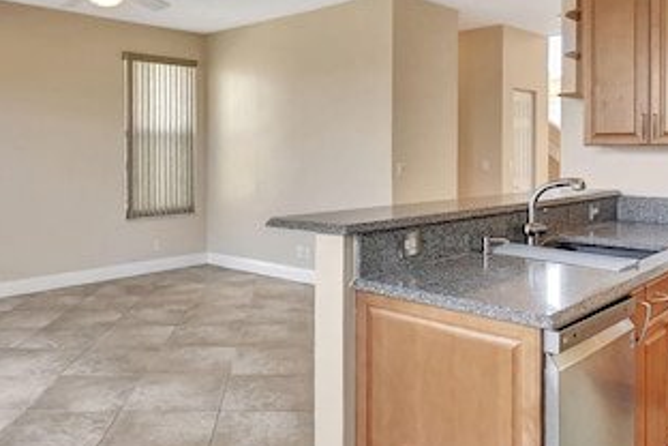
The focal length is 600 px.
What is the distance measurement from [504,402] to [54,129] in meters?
5.38

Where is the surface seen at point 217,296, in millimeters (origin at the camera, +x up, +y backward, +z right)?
(-677, -5642, -1117)

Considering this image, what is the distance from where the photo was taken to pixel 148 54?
6.47 metres

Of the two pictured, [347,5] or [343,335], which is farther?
[347,5]

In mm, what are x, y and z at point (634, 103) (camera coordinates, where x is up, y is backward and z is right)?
(705, -3598, 1731)

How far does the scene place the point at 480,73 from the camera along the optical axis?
7376mm

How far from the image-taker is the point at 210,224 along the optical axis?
721 cm

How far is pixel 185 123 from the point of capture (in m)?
6.96

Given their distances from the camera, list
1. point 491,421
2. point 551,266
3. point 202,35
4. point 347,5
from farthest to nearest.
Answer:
point 202,35
point 347,5
point 551,266
point 491,421

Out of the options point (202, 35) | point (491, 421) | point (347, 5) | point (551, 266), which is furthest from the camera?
point (202, 35)

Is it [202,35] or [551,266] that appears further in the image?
[202,35]

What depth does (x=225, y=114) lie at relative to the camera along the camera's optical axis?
6.93 metres

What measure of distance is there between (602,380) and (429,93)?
4413mm

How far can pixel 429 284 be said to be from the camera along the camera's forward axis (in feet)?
6.37

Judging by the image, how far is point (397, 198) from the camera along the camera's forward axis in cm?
561

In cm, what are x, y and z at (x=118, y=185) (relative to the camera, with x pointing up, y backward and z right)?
(42, -635, -236)

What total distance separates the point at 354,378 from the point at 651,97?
2596 mm

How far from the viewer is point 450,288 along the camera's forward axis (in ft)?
6.20

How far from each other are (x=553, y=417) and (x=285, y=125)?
5.03m

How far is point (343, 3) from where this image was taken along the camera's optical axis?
5.70 m

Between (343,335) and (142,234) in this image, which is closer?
(343,335)

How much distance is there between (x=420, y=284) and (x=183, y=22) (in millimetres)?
5392

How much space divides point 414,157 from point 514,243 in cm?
312
